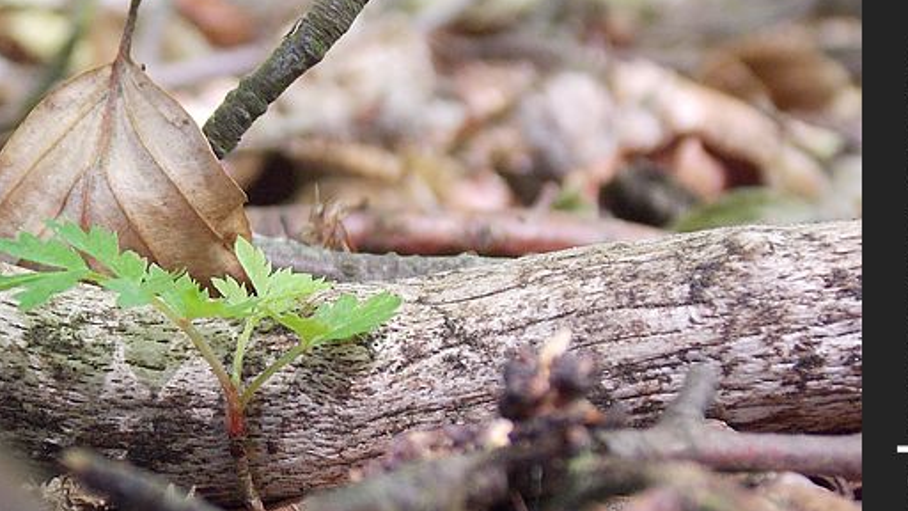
The direct distance between the spot at (6, 423) and the fallen log seen at (417, 357) works out to 8.0 centimetres.
A string stretched from the spot at (570, 295) to the green seedling seen at (190, 306) would measure 7.8 centimetres.
Straight-line distance, the serrated green leaf seen at (103, 249) to the small green leaf seen at (343, 318): 4.5 centimetres.
The real-world distance between the spot at (229, 433) and the spot at (779, 254) is approximately 10.9 centimetres.
In this image, the depth of the small green leaf seen at (343, 318) is roughly 36.4 centimetres.
From the viewpoint of this photo, the fallen log is 38.5 centimetres away.
The depth at the serrated green leaf seen at (103, 249) is 36.5 centimetres.
